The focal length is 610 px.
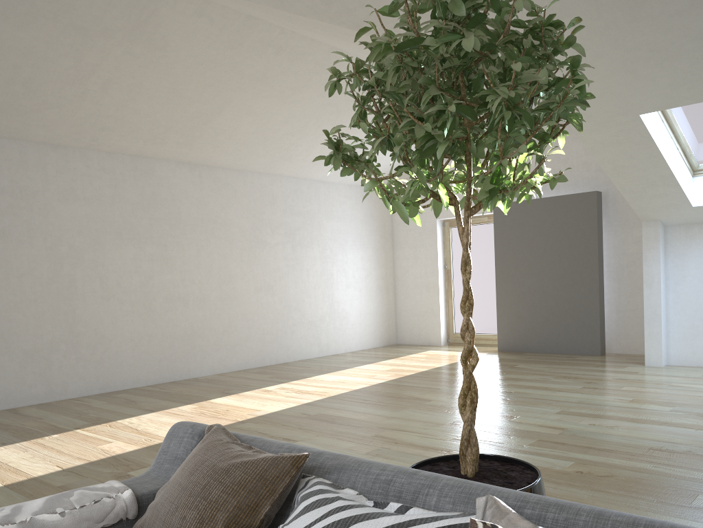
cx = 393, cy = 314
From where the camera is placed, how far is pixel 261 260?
8.73 metres

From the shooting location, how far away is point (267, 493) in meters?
1.49

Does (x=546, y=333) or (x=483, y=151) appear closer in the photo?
(x=483, y=151)

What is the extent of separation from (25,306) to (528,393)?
5.26m

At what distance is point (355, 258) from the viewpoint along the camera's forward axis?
10.2 meters

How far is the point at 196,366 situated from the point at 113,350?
1.12 meters

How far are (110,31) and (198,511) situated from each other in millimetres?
5260

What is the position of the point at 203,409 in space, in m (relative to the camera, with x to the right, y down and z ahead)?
(-1.81, 0.90, 5.81)

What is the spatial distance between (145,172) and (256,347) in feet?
8.98

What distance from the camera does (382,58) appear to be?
59.9 inches

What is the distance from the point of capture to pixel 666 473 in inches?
135

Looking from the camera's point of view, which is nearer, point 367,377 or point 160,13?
point 160,13

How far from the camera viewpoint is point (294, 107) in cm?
743

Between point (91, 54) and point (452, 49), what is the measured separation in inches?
211

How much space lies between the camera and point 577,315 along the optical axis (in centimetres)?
853

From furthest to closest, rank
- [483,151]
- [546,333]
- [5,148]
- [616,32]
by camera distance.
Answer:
1. [546,333]
2. [5,148]
3. [616,32]
4. [483,151]

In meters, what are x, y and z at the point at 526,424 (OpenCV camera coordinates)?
(1.02, 0.84, 4.68)

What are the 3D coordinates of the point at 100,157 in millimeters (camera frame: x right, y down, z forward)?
(-3356, -1801, 6977)

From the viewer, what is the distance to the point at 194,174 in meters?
7.90

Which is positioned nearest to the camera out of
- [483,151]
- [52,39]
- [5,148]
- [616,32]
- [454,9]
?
[454,9]

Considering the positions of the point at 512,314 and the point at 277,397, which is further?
the point at 512,314

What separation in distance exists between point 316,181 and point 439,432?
6010 mm

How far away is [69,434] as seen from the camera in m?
4.99
